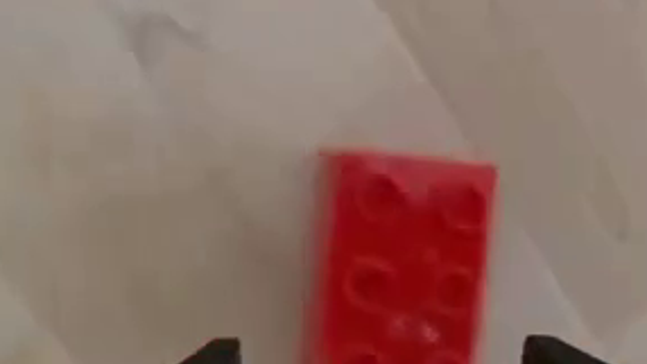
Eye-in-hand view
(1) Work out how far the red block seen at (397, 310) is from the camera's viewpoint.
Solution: Roughly 11.7 cm.
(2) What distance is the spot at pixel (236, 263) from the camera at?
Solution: Roughly 13.5 cm.
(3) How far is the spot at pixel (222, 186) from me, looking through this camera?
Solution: Roughly 13.4 cm.
